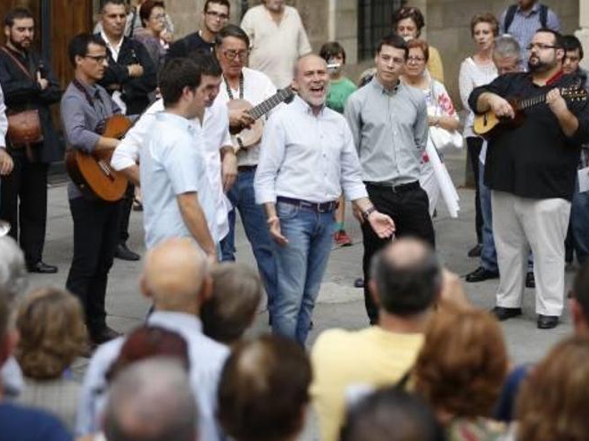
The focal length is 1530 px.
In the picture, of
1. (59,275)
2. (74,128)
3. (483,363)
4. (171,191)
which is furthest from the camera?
(59,275)

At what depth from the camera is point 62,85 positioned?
15.0m

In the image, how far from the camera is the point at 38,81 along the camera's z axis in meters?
10.6

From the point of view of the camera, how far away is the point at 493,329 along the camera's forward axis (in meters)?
4.13

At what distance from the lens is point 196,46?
10.3 meters

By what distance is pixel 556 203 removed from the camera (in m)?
9.08

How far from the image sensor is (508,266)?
30.9 feet

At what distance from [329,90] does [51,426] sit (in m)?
8.63

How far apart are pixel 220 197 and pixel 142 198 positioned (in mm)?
608

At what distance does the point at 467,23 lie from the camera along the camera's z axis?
19098mm

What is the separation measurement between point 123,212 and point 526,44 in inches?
147

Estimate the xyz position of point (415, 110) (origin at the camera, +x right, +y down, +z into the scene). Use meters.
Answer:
(0.71, -0.64, 8.97)

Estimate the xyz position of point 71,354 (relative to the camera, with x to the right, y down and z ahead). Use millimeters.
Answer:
(-673, 404, 4621)

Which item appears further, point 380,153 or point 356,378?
point 380,153

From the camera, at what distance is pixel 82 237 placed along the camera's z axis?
8.75 meters

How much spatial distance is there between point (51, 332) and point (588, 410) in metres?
1.75

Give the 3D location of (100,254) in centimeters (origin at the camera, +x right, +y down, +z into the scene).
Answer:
(-112, 20, 887)

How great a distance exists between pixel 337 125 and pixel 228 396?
4.71 m

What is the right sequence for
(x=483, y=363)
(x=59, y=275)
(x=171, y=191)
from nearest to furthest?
(x=483, y=363)
(x=171, y=191)
(x=59, y=275)

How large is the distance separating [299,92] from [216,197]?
37.5 inches

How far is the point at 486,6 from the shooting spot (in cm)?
1916

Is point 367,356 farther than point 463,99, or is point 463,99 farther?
point 463,99
